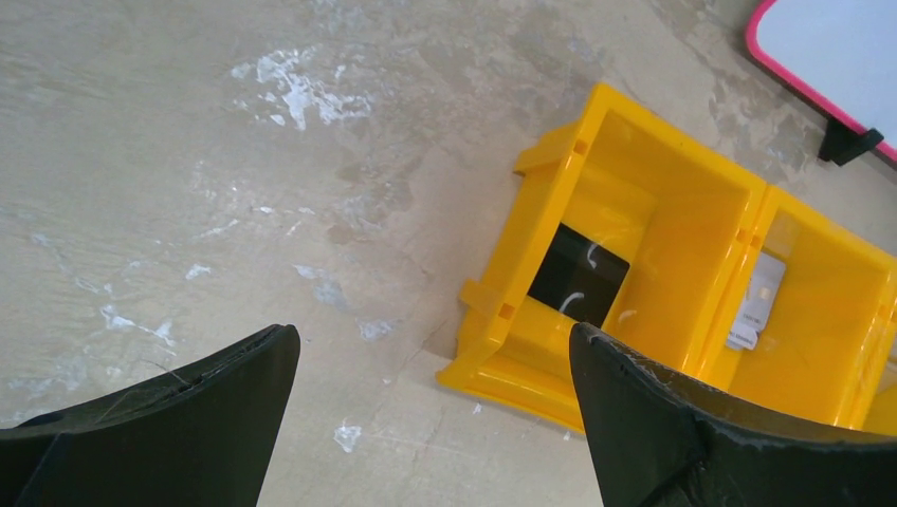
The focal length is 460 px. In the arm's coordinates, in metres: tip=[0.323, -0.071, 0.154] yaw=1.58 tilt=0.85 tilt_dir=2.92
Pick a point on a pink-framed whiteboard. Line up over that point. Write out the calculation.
Pink-framed whiteboard: pixel (823, 41)
Spot straight below the gripper: (385, 296)
Gap right in the picture ≈ 0.291 m
Gap up in the picture ≈ 0.172 m
Picture right, in the arm's axes = (cos(yaw), sin(yaw)) = (cos(1.58), sin(1.58)) = (-0.009, 1.000)
Picture up, in the arm's axes = (-sin(yaw), cos(yaw)) = (-1.000, -0.009)
Move = gap right × picture right + gap up × picture up = 0.291 × (-0.009, 1.000) + 0.172 × (-1.000, -0.009) = (-0.175, 0.289) m
New position = tip + move = (0.323, -0.071) + (-0.175, 0.289) = (0.148, 0.218) m
Distance to move = √((-0.175)² + 0.289²) = 0.338 m
Lined up to begin with (within 0.02 m)? 0.338 ≥ 0.02, so no
